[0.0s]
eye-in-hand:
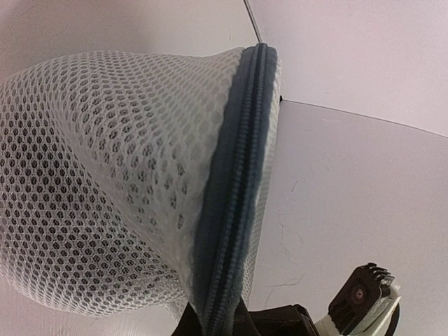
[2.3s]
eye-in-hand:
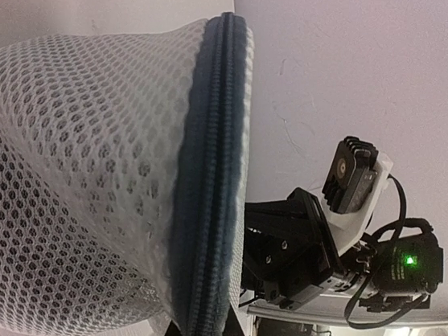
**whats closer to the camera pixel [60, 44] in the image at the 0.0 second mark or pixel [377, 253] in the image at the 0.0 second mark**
pixel [60, 44] in the image at the 0.0 second mark

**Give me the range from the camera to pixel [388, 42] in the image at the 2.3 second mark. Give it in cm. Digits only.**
56.9

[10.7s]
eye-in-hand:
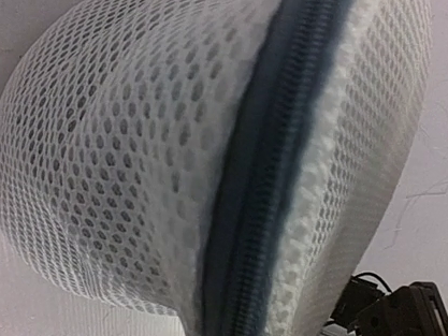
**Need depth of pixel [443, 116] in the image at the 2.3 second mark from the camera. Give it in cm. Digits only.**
55.0

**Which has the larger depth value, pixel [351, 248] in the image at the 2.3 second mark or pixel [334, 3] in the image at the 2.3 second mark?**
pixel [334, 3] in the image at the 2.3 second mark

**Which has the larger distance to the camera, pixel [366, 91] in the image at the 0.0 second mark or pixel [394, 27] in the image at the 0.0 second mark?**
pixel [366, 91] in the image at the 0.0 second mark

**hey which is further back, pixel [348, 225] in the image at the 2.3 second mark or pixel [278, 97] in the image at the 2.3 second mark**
pixel [278, 97] in the image at the 2.3 second mark

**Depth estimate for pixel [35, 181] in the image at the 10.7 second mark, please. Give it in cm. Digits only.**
10.3

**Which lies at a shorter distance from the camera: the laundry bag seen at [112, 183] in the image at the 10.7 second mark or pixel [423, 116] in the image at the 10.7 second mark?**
laundry bag seen at [112, 183] in the image at the 10.7 second mark

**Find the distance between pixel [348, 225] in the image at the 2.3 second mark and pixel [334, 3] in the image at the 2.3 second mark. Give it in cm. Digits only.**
65.2

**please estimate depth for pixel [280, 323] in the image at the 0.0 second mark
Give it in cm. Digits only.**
15.8

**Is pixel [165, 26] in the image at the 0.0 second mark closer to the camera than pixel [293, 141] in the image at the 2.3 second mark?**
Yes.

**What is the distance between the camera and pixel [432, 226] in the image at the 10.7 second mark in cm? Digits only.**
66.0

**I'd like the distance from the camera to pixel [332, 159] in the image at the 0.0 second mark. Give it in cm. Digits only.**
74.7

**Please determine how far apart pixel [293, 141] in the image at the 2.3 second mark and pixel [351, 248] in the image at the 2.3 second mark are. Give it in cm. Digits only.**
50.7

